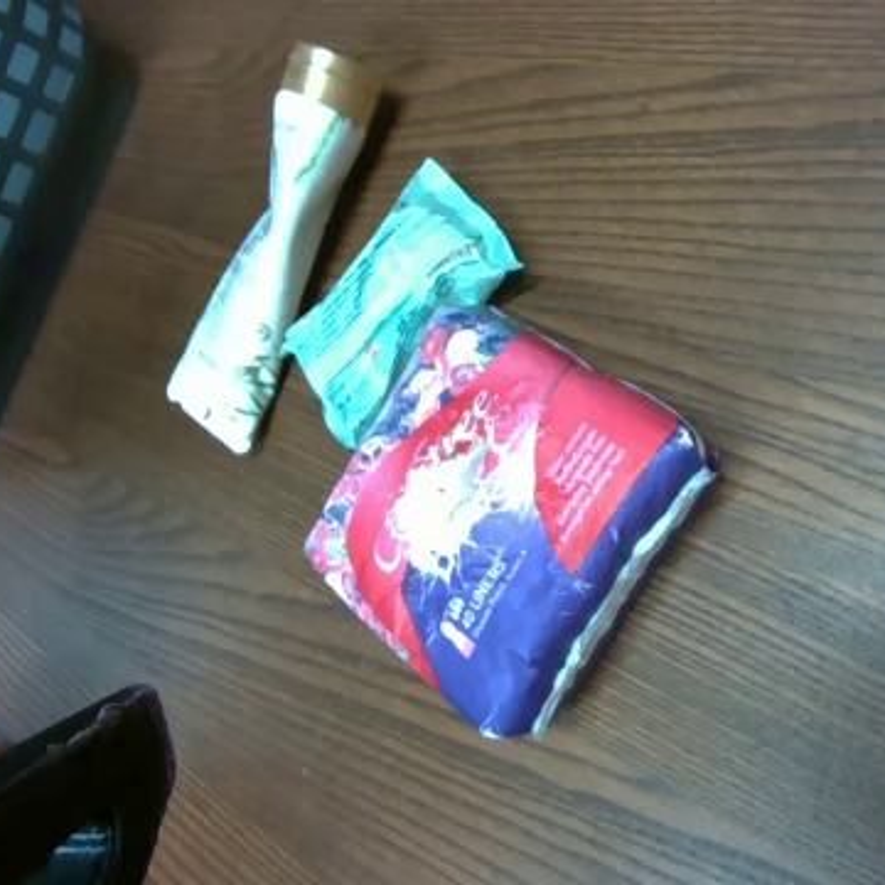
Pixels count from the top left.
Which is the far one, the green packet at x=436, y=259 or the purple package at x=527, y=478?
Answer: the green packet
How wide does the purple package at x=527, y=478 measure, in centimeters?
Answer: about 12.1 centimeters
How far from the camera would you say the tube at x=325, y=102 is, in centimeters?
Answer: about 40.0 centimeters
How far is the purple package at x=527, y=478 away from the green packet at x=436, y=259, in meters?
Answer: about 0.126 meters
